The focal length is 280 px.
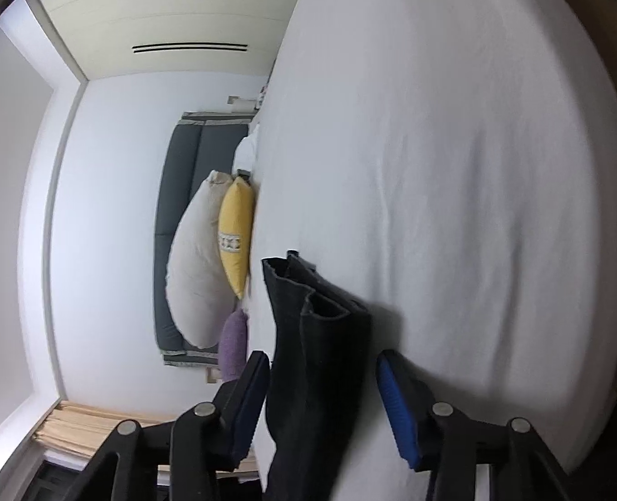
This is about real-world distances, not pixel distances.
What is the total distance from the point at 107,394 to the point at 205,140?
2.26 metres

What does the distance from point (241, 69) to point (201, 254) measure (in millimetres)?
1726

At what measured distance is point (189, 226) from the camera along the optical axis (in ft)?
4.24

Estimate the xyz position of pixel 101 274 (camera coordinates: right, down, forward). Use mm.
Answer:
(-1635, 136, 1767)

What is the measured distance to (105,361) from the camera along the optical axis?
1.74 meters

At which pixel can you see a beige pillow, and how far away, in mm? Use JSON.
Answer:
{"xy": [197, 282], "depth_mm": 1346}

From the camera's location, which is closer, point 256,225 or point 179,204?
point 256,225

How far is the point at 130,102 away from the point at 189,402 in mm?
2608

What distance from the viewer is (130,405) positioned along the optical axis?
177.8cm

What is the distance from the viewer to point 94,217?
1.75 m

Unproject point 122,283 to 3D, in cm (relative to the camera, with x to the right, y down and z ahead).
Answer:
(-145.1, 21.3, 181.9)

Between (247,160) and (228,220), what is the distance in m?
0.73

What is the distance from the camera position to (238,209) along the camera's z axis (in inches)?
36.67

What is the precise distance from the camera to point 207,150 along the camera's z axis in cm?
189.1

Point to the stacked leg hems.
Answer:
(310, 295)

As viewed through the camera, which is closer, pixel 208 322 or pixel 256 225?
pixel 256 225

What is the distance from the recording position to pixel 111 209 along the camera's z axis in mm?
1789

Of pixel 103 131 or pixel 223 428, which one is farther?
pixel 103 131

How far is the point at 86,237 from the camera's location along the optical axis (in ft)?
5.67
